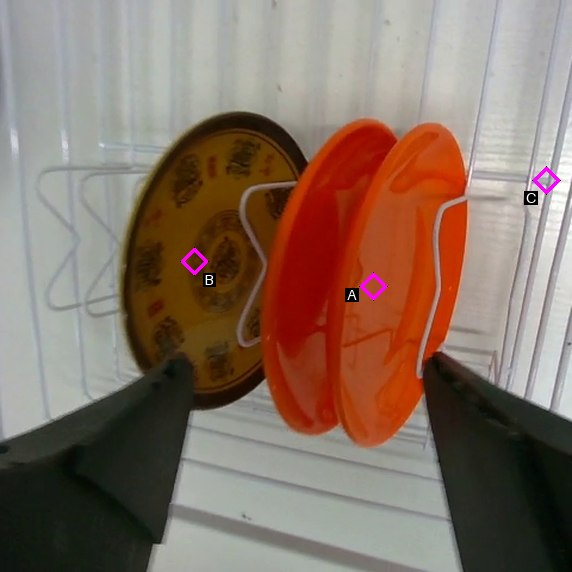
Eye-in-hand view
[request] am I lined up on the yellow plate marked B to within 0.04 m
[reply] No.
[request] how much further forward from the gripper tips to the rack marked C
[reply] Around 0.141 m forward.
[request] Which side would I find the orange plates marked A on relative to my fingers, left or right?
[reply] Right for the orange plates marked A.
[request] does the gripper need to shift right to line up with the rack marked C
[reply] Yes.
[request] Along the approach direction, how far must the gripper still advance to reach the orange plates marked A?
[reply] 0.042 m or so.
